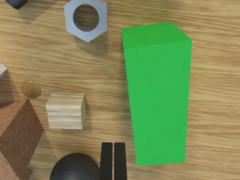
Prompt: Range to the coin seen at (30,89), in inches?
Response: It's 9.3 inches away.

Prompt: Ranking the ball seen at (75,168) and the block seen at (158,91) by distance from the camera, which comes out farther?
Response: Farther: the ball

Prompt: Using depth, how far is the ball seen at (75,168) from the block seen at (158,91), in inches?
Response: Straight line: 6.0 inches.

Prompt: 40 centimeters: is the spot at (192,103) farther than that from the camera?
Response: no

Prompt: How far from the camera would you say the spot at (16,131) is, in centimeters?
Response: That's 20.9 centimeters.

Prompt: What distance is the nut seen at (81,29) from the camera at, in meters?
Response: It's about 0.190 meters away.

